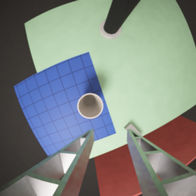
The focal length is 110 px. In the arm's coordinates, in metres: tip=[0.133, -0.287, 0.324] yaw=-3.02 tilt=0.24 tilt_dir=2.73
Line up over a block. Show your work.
Block: pixel (131, 126)
Where the gripper would land: (93, 97)
Error right in the picture ≈ 0.156 m
Error up in the picture ≈ -0.135 m
Picture right, in the arm's axes = (cos(yaw), sin(yaw)) = (cos(-3.02), sin(-3.02)) = (-0.993, -0.121)
Picture up, in the arm's axes = (-sin(yaw), cos(yaw)) = (0.121, -0.993)
Move = error right × picture right + error up × picture up = 0.156 × (-0.993, -0.121) + (-0.135) × (0.121, -0.993) = (-0.171, 0.115) m
Target = tip + move = (0.133, -0.287) + (-0.171, 0.115) = (-0.038, -0.172) m
Distance to move = √((-0.171)² + 0.115²) = 0.206 m
Lined up before the move (within 0.02 m)? 0.206 ≥ 0.02, so no
